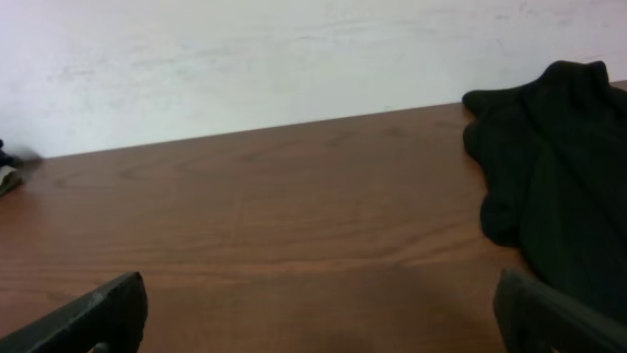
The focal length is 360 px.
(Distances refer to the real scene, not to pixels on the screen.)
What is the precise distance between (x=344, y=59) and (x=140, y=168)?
353mm

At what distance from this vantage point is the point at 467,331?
25.2cm

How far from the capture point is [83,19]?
517mm

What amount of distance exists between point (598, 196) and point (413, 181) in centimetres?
17.4

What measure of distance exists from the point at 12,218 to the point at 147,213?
20.4cm

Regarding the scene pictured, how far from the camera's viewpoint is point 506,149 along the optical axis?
41.0 centimetres

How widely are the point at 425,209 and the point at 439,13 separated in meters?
0.299

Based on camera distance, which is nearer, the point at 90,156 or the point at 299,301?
the point at 299,301

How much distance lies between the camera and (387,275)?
0.305 metres

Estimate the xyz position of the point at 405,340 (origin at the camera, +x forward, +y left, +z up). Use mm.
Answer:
(254, -66, -117)

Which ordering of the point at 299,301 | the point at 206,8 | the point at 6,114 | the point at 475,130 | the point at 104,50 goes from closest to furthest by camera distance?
the point at 299,301 < the point at 475,130 < the point at 206,8 < the point at 104,50 < the point at 6,114

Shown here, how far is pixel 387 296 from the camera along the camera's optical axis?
0.287 metres

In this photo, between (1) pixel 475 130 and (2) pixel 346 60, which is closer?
(1) pixel 475 130

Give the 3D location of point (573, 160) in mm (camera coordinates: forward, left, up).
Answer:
(373, -279, 18)

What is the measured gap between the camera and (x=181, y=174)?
51.3 centimetres

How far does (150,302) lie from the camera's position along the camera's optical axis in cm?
32.0

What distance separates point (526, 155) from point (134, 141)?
605 mm

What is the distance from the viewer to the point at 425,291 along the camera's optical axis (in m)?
0.287

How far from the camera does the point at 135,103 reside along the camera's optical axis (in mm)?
587

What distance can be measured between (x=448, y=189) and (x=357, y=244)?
128 millimetres

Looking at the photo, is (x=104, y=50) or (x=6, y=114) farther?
(x=6, y=114)

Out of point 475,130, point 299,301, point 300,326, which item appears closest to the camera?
point 300,326

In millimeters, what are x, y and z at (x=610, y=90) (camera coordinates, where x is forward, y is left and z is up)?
(453, -388, 113)
